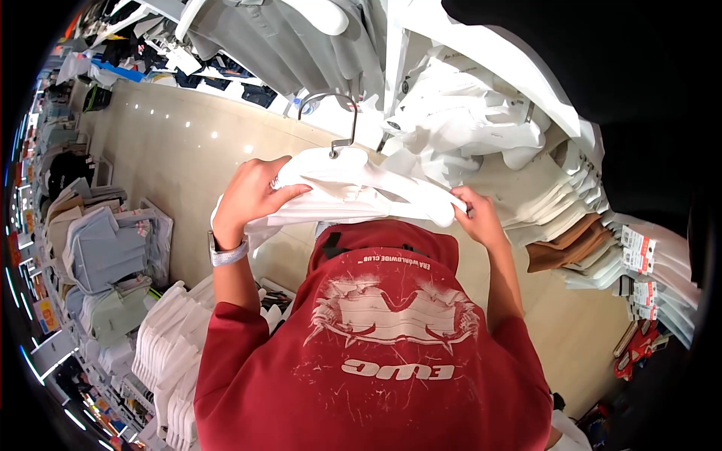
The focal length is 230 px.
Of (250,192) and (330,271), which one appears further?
(330,271)

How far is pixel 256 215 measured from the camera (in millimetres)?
273

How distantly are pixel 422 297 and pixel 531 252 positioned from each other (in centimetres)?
72.4

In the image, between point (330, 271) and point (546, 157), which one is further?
point (546, 157)

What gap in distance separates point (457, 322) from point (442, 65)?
1.984 ft

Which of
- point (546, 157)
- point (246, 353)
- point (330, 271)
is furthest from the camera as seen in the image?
point (546, 157)

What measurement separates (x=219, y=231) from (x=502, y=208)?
2.434 ft

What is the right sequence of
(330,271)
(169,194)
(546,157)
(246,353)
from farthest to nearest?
1. (169,194)
2. (546,157)
3. (330,271)
4. (246,353)

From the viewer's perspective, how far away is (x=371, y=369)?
195 mm

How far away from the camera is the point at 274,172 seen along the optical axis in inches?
10.57

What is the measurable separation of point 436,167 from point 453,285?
3.349 ft

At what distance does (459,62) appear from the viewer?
43.6cm

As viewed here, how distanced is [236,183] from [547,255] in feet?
3.176

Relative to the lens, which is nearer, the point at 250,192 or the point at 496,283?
the point at 250,192

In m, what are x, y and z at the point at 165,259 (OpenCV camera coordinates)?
(-1.818, 0.277, 1.590)

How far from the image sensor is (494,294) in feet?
1.232

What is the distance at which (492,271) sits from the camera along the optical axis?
37.6 centimetres

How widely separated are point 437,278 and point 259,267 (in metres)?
1.443

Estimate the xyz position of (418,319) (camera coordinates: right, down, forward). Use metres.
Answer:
(0.071, 0.107, 0.252)

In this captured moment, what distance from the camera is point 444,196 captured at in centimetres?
37.3

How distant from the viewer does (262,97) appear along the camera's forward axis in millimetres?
1160

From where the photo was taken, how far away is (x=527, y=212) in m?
0.510

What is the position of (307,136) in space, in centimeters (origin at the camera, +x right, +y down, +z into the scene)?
(-32.3, -59.7, 137.0)
